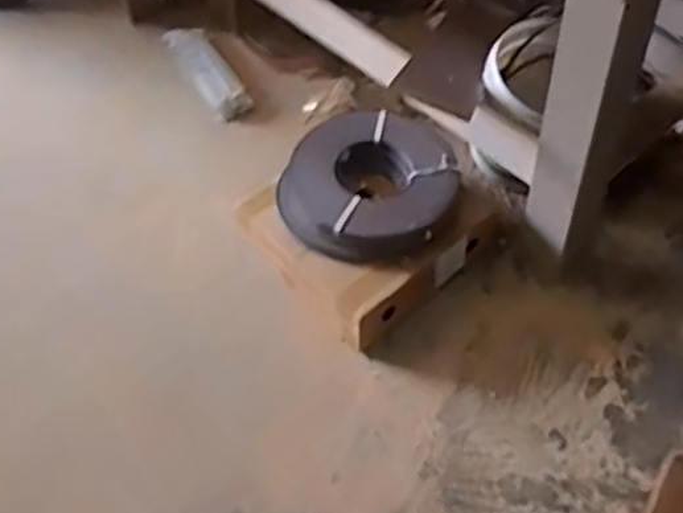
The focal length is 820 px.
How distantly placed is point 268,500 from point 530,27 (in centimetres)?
107.8

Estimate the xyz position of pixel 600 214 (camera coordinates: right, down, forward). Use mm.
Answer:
(536, -87, 1684)

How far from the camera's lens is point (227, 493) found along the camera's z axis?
148.4cm

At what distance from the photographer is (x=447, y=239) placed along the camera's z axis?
5.237 ft

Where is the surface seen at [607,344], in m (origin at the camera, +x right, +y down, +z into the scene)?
(0.503, 0.165, 1.560)

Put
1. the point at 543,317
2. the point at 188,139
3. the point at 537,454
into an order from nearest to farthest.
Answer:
the point at 537,454 < the point at 543,317 < the point at 188,139

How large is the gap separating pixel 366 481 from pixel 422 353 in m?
0.26

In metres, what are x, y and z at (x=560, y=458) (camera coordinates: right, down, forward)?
(0.377, 0.343, 1.434)

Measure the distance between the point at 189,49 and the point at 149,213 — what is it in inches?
24.96

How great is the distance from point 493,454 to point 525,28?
880 millimetres

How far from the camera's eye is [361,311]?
5.183ft

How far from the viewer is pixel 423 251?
5.208 ft

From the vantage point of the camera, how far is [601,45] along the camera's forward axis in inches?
51.08

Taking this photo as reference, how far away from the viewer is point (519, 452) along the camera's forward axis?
4.740 ft

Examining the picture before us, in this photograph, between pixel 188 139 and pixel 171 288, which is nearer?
pixel 171 288

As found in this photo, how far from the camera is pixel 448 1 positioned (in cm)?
226.0

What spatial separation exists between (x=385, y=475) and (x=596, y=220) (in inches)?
26.66

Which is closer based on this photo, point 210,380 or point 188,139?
point 210,380

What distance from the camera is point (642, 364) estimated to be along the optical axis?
1.54m

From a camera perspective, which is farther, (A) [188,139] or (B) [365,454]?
(A) [188,139]

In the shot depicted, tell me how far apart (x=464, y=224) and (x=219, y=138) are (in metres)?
0.65

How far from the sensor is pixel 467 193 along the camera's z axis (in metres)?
1.62

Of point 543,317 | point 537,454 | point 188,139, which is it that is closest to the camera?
point 537,454
